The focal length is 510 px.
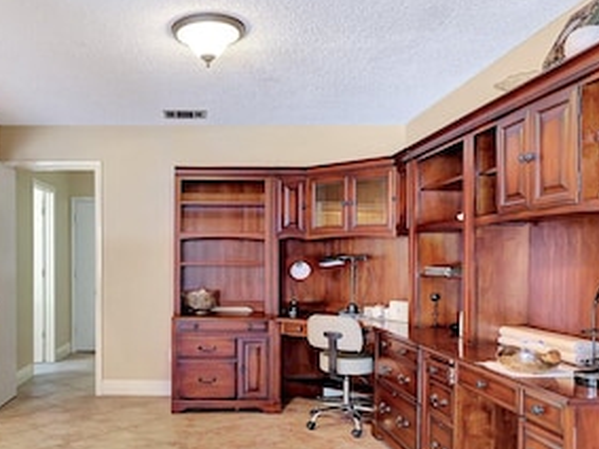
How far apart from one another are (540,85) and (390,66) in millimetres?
1273

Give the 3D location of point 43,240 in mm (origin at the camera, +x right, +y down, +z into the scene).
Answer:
(-3346, 209, 6092)

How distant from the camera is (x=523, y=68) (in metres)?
3.38

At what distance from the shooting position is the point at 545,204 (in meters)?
2.54

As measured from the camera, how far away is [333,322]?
392cm

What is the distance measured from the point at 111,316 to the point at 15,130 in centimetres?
199

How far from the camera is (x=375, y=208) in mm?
4446

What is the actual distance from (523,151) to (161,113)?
9.39ft

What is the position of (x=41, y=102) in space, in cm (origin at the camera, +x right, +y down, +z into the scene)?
(-212, -98, 392)

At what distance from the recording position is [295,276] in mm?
4788

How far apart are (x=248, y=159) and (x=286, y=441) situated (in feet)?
8.49

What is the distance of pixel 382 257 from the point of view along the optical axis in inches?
186

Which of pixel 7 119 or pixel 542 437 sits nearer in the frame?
pixel 542 437

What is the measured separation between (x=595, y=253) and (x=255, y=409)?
9.06 ft

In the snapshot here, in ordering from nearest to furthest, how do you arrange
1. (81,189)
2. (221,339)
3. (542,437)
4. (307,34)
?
(542,437)
(307,34)
(221,339)
(81,189)

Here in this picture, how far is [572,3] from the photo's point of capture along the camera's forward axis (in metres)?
2.94

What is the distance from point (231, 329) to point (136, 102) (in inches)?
79.7

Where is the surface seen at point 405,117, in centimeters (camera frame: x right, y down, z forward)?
(85, -92, 494)

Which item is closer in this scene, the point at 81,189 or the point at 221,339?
the point at 221,339

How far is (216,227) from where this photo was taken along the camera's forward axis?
15.6 feet

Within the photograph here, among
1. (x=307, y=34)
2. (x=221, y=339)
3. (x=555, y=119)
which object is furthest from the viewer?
(x=221, y=339)

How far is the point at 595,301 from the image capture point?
97.7 inches

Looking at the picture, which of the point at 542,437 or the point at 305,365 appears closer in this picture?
the point at 542,437
